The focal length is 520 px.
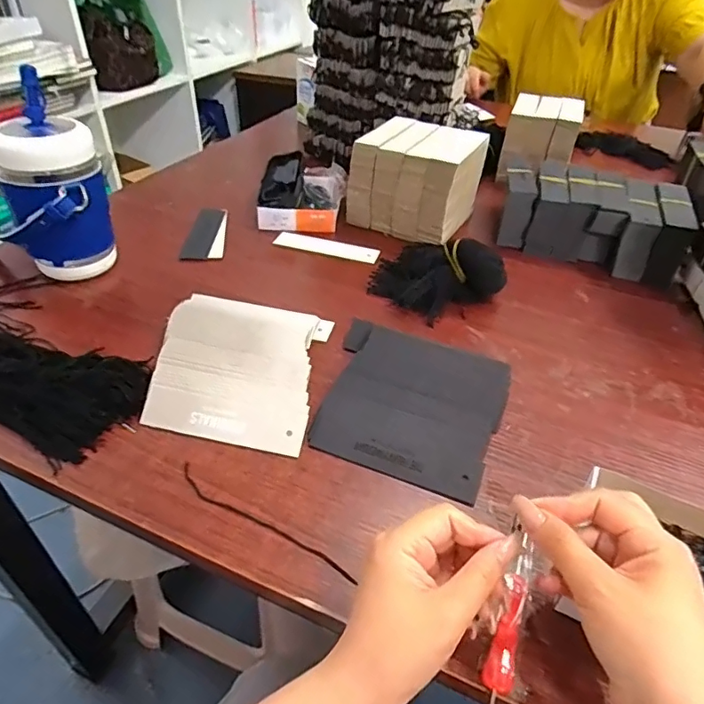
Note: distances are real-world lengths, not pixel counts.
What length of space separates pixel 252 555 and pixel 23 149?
0.40 metres

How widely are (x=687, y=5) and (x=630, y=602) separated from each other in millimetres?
1364

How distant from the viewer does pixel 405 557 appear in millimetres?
257

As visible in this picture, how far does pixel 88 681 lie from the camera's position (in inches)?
34.56

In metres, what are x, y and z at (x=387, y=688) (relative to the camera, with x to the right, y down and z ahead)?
(0.016, 0.153, 0.237)

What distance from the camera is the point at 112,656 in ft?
2.94

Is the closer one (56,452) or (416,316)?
(56,452)

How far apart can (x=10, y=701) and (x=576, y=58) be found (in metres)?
1.75

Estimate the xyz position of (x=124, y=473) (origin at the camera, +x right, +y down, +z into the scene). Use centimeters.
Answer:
(-15.6, 8.3, 35.7)

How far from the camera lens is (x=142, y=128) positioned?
6.459 ft

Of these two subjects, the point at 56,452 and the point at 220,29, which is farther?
the point at 220,29

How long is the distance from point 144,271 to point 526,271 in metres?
0.43

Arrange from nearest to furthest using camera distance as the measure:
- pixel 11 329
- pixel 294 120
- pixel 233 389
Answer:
pixel 233 389
pixel 11 329
pixel 294 120

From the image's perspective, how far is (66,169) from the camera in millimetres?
482

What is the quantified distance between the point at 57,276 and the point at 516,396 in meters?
0.47

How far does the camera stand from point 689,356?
498 mm

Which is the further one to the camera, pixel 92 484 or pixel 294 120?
pixel 294 120

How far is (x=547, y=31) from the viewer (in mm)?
1251

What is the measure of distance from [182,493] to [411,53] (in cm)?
64.9

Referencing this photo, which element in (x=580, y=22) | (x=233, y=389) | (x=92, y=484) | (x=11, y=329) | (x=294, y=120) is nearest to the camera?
(x=92, y=484)

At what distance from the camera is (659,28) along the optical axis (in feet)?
3.81

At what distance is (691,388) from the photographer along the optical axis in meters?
0.46

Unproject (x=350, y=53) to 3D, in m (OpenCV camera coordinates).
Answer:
(-0.002, -0.440, 0.766)
